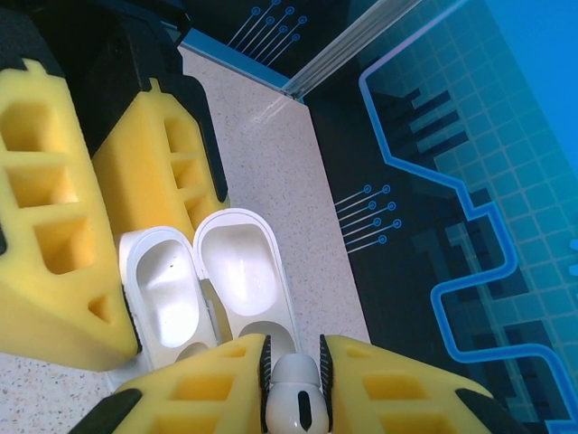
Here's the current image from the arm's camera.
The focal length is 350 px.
In camera coordinates, the point at 184,160 has a depth of 102 mm.
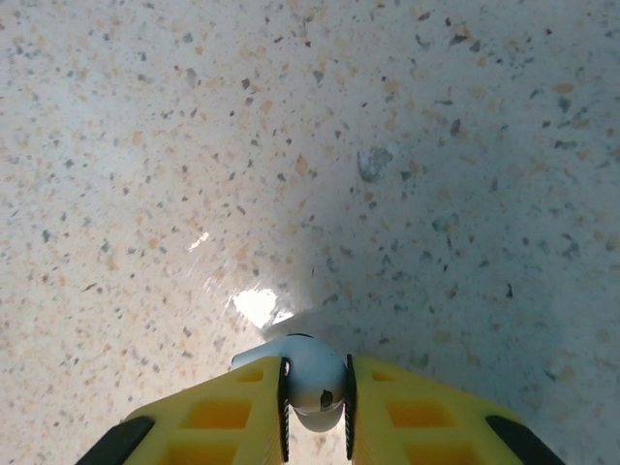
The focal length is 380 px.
In camera coordinates, the point at 301,418 has a depth of 92 mm.
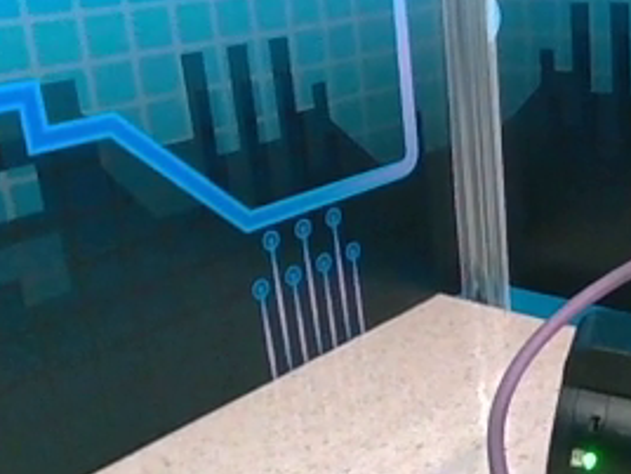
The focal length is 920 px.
In camera coordinates, the point at 163,321 has a depth of 757 mm.
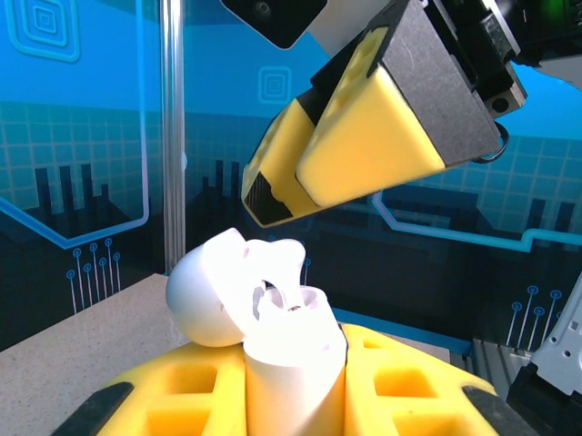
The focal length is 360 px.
In camera coordinates, the point at 165,139 has a depth of 849 mm.
